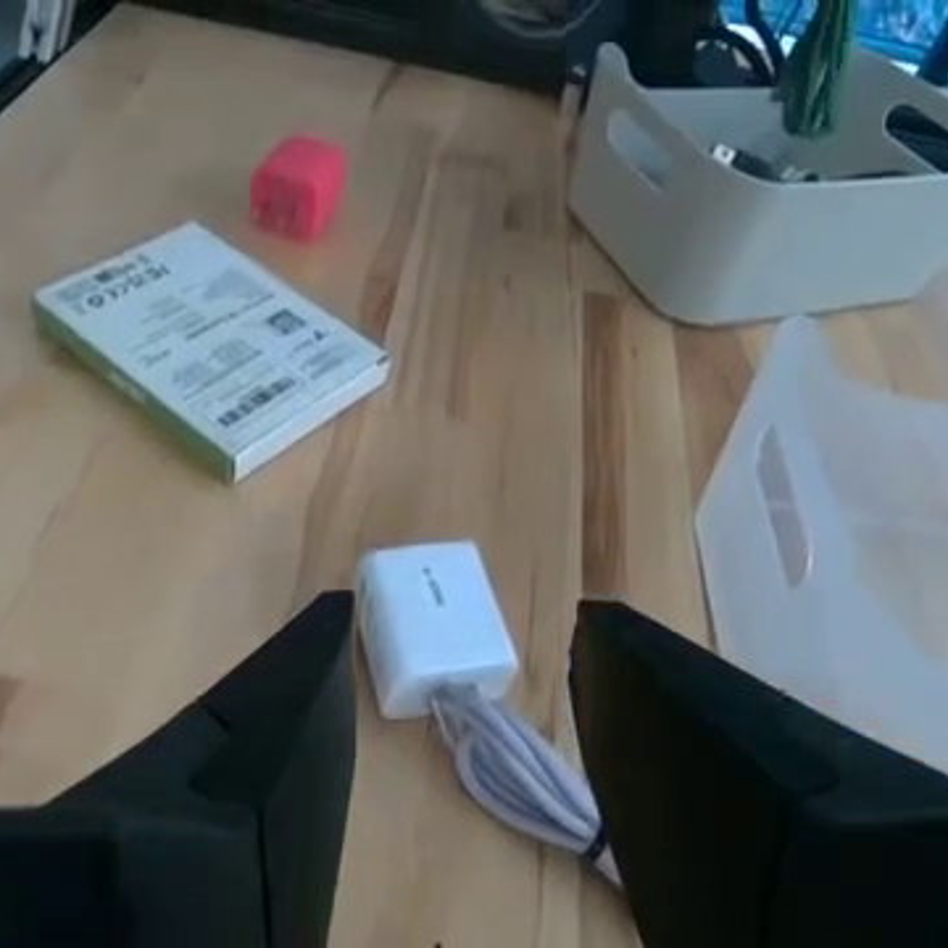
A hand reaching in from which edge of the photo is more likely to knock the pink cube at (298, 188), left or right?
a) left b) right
a) left
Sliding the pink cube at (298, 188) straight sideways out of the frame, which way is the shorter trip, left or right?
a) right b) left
b) left
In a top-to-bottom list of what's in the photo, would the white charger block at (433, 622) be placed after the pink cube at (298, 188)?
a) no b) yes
b) yes
